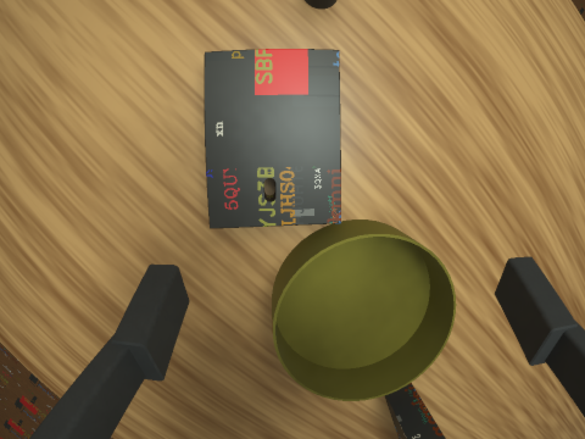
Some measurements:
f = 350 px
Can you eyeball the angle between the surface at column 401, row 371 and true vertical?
Roughly 0 deg.
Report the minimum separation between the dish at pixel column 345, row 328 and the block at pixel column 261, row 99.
Roughly 0.005 metres.
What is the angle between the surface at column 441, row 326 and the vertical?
Roughly 0 deg.
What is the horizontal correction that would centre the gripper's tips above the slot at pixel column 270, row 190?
Roughly 0.029 metres.
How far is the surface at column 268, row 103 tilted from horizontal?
Roughly 0 deg.
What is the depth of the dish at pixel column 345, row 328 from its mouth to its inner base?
Roughly 0.033 metres.
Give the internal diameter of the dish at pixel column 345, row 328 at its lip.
Roughly 0.100 metres.
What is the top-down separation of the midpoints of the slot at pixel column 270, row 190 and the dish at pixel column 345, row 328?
Roughly 0.088 metres.
